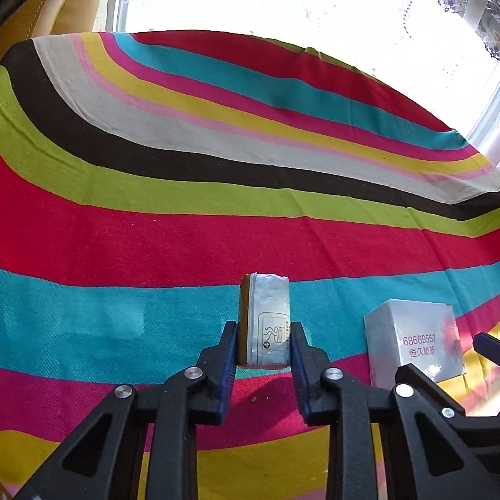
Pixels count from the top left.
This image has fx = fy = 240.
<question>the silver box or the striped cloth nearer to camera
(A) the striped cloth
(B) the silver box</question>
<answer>(B) the silver box</answer>
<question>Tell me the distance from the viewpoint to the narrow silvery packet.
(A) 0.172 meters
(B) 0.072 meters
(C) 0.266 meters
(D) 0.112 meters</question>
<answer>(D) 0.112 meters</answer>
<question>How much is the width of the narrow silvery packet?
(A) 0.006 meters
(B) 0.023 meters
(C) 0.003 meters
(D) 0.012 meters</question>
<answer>(B) 0.023 meters</answer>
